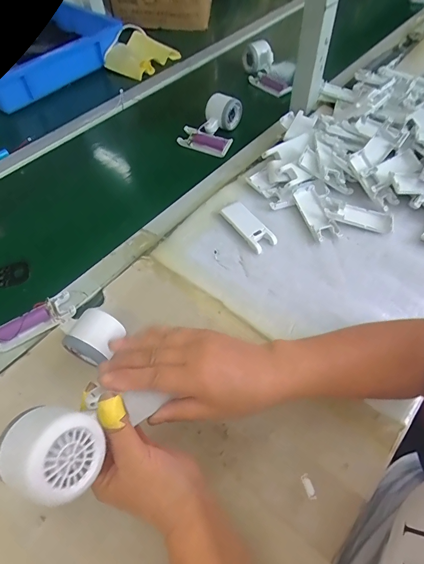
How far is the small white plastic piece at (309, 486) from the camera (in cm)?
35.3
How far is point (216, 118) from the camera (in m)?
0.643
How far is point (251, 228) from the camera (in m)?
0.522
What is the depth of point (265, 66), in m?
0.755
